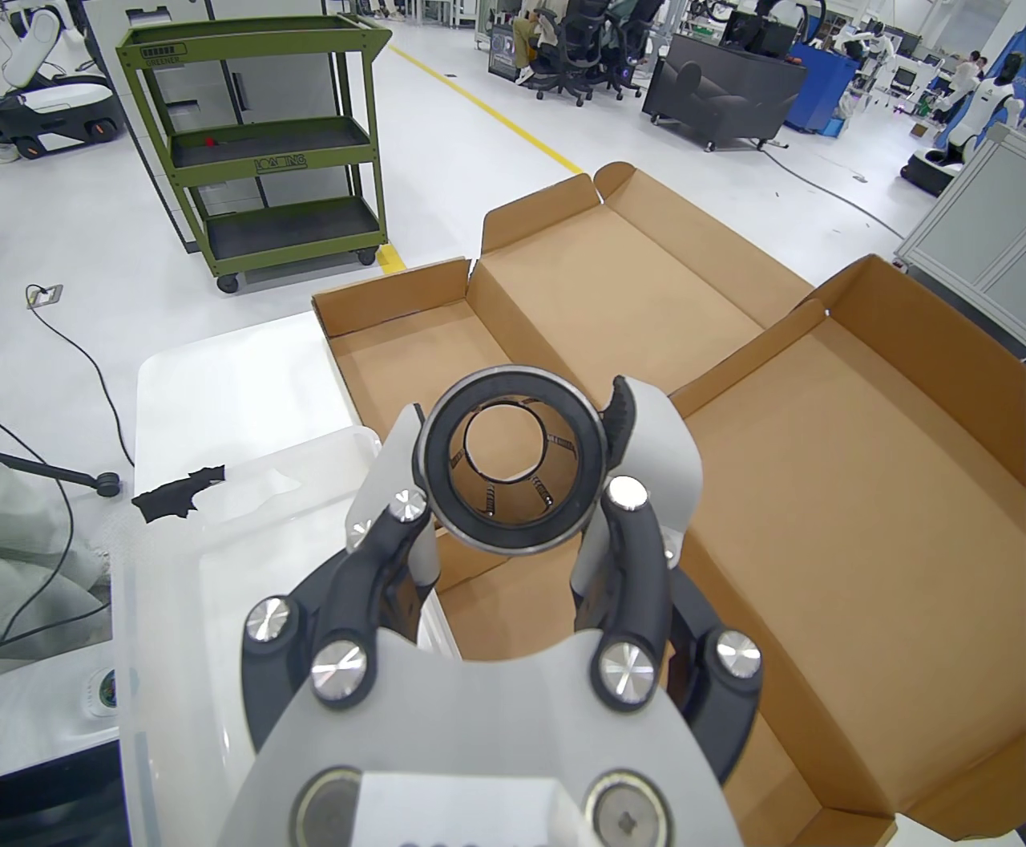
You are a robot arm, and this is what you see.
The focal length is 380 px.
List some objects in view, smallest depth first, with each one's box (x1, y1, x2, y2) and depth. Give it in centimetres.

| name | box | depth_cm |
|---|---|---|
| black fabric scrap | [131, 465, 225, 523] | 27.5 |
| translucent plastic bin | [111, 427, 380, 847] | 31.4 |
| open cardboard box | [313, 163, 810, 658] | 46.8 |
| gray metal cabinet | [83, 0, 351, 249] | 120.1 |
| green utility cart | [118, 14, 391, 293] | 136.7 |
| blue cabinet | [785, 43, 858, 132] | 258.9 |
| black office chair | [527, 0, 610, 107] | 275.9 |
| black office chair | [601, 0, 664, 100] | 283.0 |

